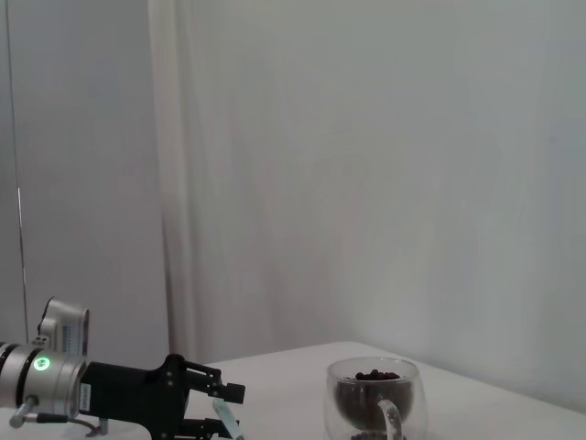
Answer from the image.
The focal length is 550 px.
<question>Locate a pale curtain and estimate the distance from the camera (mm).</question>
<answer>(366, 164), 856 mm</answer>
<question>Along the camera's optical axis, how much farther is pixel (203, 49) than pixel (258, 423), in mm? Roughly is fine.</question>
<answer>720 mm.</answer>
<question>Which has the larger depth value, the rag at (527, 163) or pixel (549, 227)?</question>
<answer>This photo doesn't show any rag.</answer>
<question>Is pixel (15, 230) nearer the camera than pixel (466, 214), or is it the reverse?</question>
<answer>Pixel (466, 214).</answer>
